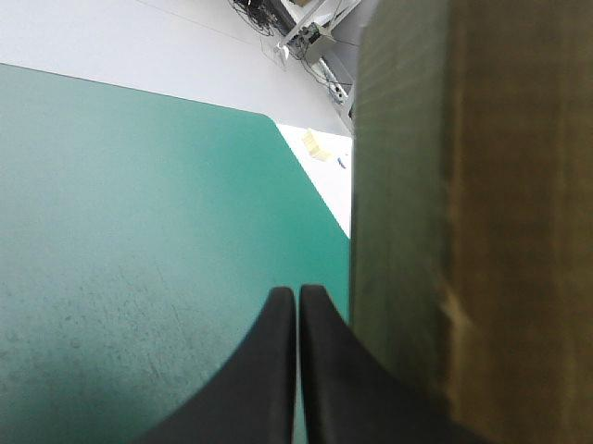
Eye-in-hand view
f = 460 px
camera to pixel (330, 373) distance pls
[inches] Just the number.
3.0
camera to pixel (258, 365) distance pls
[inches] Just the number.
3.1
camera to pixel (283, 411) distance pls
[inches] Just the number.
2.7
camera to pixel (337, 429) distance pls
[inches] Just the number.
2.4
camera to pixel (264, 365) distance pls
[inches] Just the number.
3.1
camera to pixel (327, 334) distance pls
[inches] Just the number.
3.6
